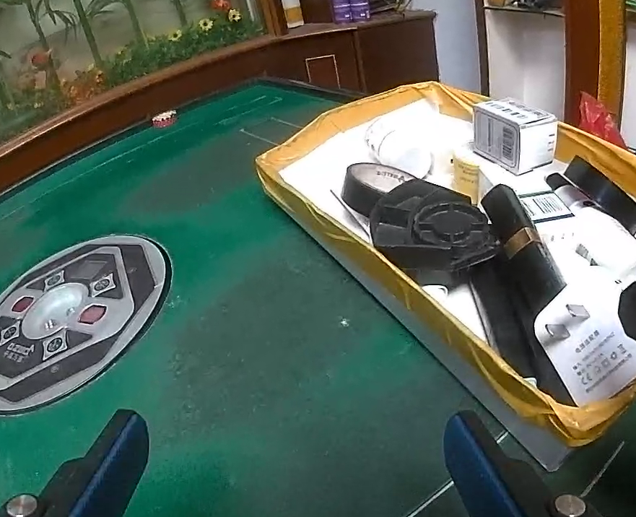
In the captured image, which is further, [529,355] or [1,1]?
[1,1]

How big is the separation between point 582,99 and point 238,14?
3.526 feet

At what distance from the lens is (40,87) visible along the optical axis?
42.36 inches

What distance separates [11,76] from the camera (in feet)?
3.31

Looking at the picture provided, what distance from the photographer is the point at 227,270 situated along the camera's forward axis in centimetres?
29.8

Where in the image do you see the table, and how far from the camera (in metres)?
[228, 380], 0.219 metres

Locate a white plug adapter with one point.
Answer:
(600, 341)

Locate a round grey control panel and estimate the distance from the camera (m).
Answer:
(61, 319), 0.282 m

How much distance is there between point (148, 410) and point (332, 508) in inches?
4.33

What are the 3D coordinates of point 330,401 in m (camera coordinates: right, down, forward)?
(0.006, 0.066, 0.199)

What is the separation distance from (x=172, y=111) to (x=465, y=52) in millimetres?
1271

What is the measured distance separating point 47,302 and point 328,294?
0.734 feet

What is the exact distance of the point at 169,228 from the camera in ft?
1.19

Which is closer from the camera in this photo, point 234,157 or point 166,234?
point 166,234

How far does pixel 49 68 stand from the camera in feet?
3.52

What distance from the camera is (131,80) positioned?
1204 millimetres

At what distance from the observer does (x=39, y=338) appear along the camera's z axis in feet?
0.89

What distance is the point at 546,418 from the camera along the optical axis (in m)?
0.14

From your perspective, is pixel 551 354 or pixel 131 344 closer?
pixel 551 354

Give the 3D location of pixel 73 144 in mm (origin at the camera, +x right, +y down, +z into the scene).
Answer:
(-706, -344, 1129)
